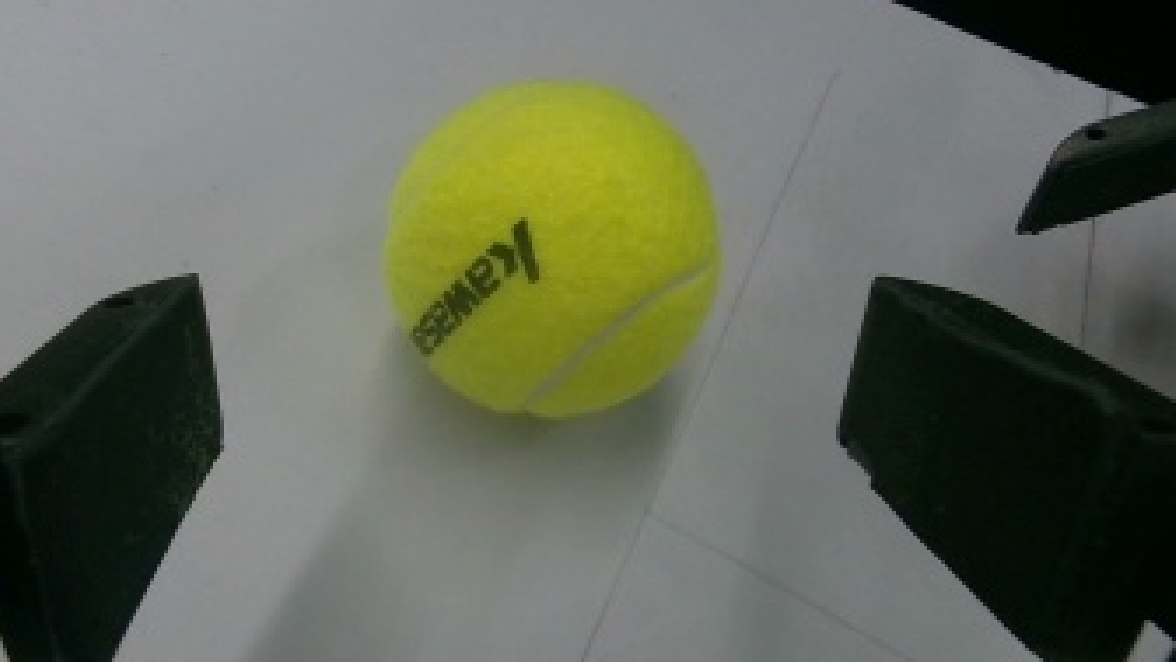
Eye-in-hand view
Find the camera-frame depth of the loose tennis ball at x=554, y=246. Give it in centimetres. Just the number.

12.4

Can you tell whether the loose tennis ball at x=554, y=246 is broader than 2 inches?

Yes.

